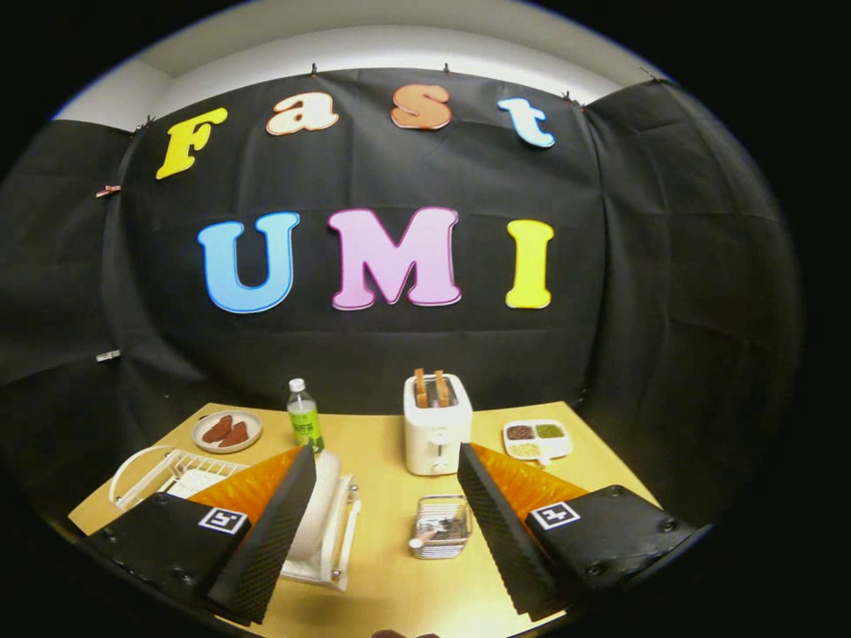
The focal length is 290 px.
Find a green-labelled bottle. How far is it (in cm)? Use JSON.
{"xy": [304, 416], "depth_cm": 51.7}
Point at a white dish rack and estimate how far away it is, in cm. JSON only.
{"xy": [328, 540], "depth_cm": 27.9}
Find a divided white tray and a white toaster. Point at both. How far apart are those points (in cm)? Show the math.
Divided white tray: pixel (538, 439), depth: about 54.7 cm
White toaster: pixel (437, 425), depth: about 44.9 cm
Offset across the image: about 27.2 cm
Depth offset = 54.7 - 44.9 = 9.8 cm
Straight-line distance = sqrt(offset across the image^2 + depth offset^2) = sqrt(27.2^2 + 9.8^2) = 28.9 cm
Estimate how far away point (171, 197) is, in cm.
63.1
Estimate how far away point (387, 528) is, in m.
0.35
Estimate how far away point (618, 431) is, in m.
0.76
